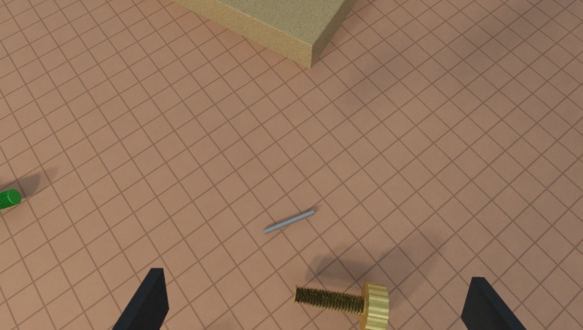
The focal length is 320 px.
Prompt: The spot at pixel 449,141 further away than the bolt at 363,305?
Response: Yes

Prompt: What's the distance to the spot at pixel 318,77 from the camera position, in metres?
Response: Its depth is about 0.268 metres.

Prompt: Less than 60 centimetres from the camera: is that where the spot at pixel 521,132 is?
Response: Yes

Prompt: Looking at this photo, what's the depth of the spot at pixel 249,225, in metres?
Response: Depth: 0.227 metres.

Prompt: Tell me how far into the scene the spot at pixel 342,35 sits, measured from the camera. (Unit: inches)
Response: About 11.1 inches.

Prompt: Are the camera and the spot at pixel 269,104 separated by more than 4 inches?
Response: Yes

